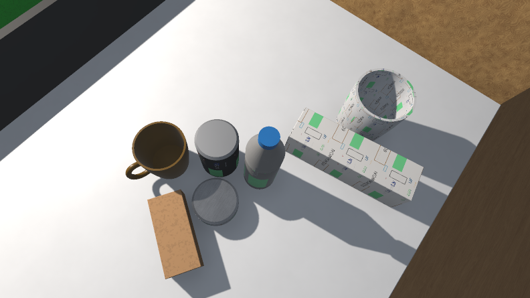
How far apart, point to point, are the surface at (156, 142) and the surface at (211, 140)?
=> 6 inches
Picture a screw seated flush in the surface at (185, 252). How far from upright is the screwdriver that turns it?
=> 0 degrees
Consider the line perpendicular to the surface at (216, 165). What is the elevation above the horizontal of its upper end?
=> 0 degrees
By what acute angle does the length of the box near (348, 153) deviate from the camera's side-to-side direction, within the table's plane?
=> 28 degrees
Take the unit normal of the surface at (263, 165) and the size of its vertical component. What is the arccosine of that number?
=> 64 degrees
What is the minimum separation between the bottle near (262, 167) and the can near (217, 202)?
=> 1 inch
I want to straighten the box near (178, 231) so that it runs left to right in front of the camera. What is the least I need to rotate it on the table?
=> 70 degrees
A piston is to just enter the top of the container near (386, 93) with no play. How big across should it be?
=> 4 inches
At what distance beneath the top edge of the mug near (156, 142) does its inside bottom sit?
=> 3 inches
